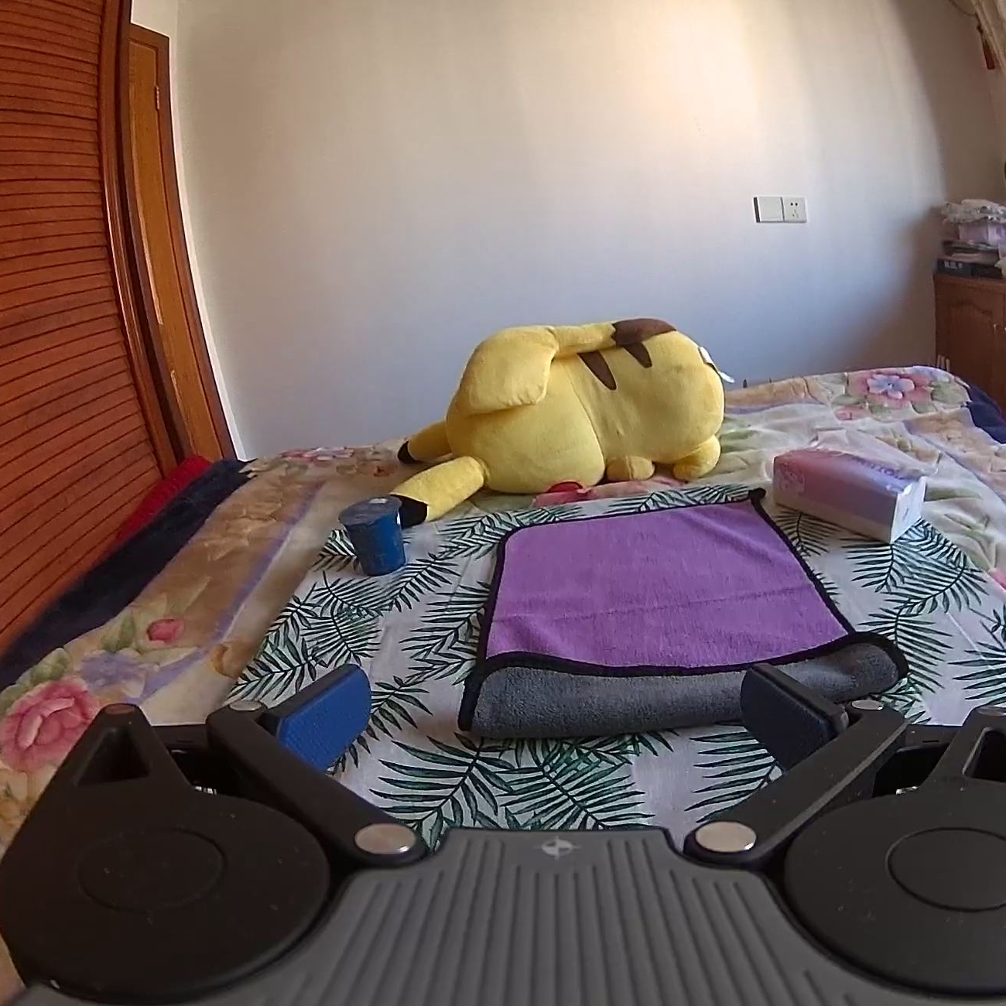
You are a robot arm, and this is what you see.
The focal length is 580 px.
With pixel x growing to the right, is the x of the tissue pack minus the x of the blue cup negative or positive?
positive
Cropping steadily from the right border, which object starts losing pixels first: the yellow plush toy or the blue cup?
the yellow plush toy
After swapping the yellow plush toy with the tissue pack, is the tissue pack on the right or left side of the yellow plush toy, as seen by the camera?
left
